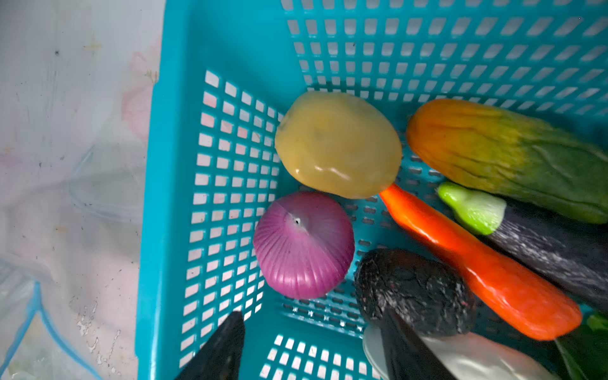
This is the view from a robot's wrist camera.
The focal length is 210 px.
I need to know if point (x=82, y=37) is closer than 50 centimetres to the camera. (yes/no)
Yes
So is point (x=482, y=238) further from the camera than 35 centimetres, would you say? (yes/no)
No
Depth to point (x=399, y=152), please. I need it in cm. A rough figure will do. Number only.
14
Does point (x=547, y=49) lie farther from the camera than point (x=94, y=202)? (yes/no)
No
Please tell me the depth of point (x=485, y=46) as seen from the camera. I need it in cm. A rough figure will do. Number only.
11
If I'm looking through this camera, how far away is point (x=200, y=196) (cm)? A rough figure will do. Number only.
13
In the actual world, point (x=482, y=238) is how far from point (x=547, y=49) (cm)? A rough figure will do. Number only.
10
